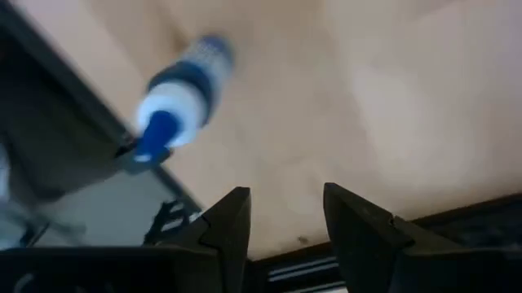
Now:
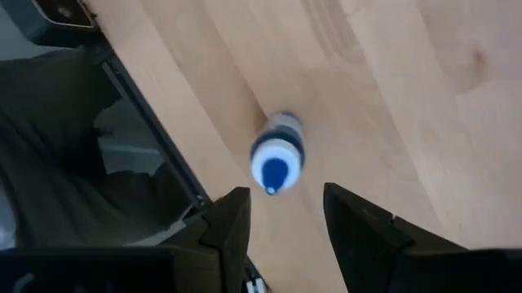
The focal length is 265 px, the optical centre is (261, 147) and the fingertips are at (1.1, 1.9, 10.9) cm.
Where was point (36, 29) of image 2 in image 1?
out of view
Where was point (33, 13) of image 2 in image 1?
out of view
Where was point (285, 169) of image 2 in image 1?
[174, 126]
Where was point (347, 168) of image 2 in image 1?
[279, 95]
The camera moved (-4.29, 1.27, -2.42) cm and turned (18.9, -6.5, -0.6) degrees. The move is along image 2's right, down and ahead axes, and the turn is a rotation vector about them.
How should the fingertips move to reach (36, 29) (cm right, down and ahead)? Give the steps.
Match in image 1: out of view, so can't triangulate
Depth by eye ≈ 18.2 cm
Right of the camera ≈ -15.7 cm
Down from the camera ≈ -8.2 cm
From the fingertips = (right, down, depth) − fingertips = (-15.7, -8.2, 18.2) − (1.1, 1.9, 10.9) = (-16.8, -10.1, 7.3) cm
Between the fingers? no
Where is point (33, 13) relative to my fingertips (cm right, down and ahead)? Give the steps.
Match in image 1: out of view, so can't triangulate
Depth by eye ≈ 17.9 cm
Right of the camera ≈ -15.6 cm
Down from the camera ≈ -9.2 cm
From the fingertips = (right, down, depth) − fingertips = (-15.6, -9.2, 17.9) − (1.1, 1.9, 10.9) = (-16.7, -11.1, 7.0) cm
Between the fingers? no
